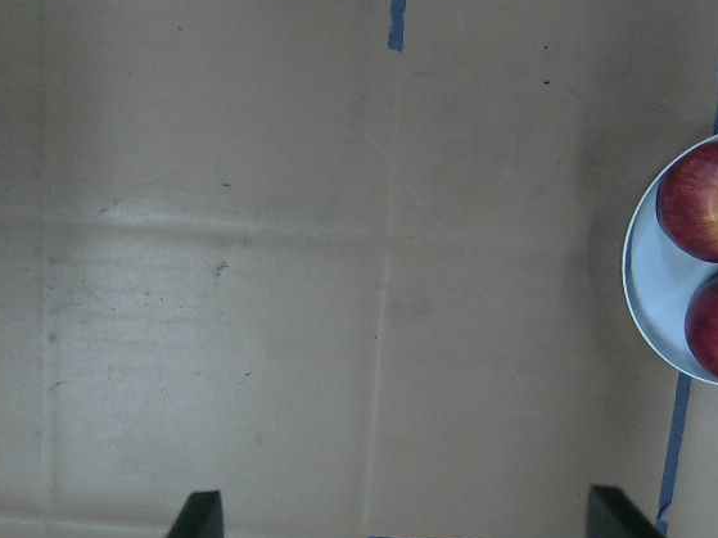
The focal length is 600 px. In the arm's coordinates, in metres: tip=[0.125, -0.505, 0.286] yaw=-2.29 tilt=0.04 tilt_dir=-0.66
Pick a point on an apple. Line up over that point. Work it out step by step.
Apple: at (712, 190)
Going straight down, the gripper lands at: (377, 341)
Error right in the picture: about 0.204 m
Error up in the picture: about 0.098 m
Picture right, in the arm's axes = (cos(yaw), sin(yaw)) = (cos(-2.29), sin(-2.29)) = (-0.659, -0.752)
Picture up, in the arm's axes = (-sin(yaw), cos(yaw)) = (0.752, -0.659)
Move = error right * picture right + error up * picture up = 0.204 * (-0.659, -0.752) + 0.098 * (0.752, -0.659) = (-0.061, -0.218) m
New position = tip + move = (0.125, -0.505) + (-0.061, -0.218) = (0.064, -0.723) m
Distance to move = sqrt((-0.061)^2 + (-0.218)^2) = 0.226 m
Lined up already (within 0.02 m)? 0.226 >= 0.02, so no
